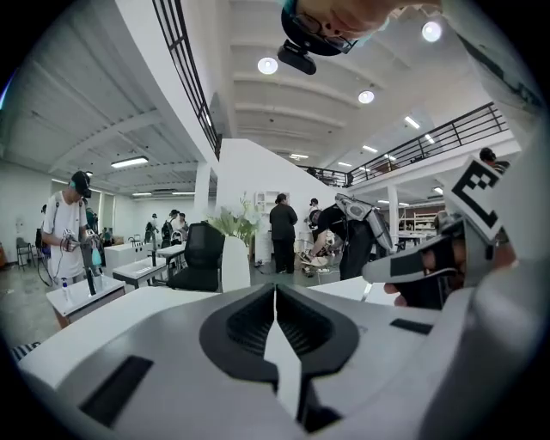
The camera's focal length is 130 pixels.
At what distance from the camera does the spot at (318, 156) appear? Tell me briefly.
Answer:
Measured from the camera, the spot at (318, 156) is 939.7 cm away.
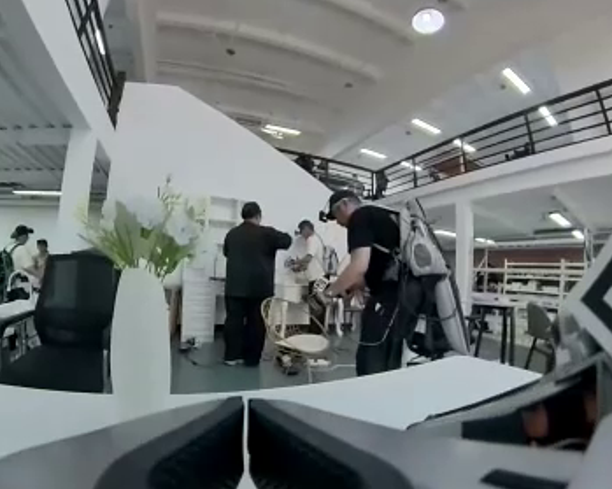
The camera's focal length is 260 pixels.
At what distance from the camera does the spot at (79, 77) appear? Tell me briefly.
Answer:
Measured from the camera, the spot at (79, 77) is 175.2 cm away.
